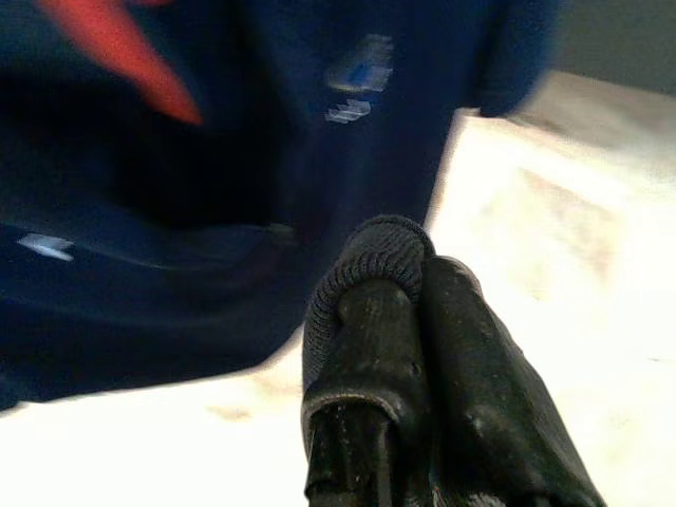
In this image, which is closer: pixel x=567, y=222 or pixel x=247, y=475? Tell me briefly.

Pixel x=247, y=475 is in front.

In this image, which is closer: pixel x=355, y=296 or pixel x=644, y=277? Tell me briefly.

Pixel x=355, y=296 is in front.

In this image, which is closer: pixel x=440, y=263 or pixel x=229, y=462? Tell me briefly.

Pixel x=440, y=263 is in front.

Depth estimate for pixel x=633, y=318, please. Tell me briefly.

73.8 cm.

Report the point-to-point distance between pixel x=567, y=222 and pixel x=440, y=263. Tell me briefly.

The distance is about 83.1 cm.

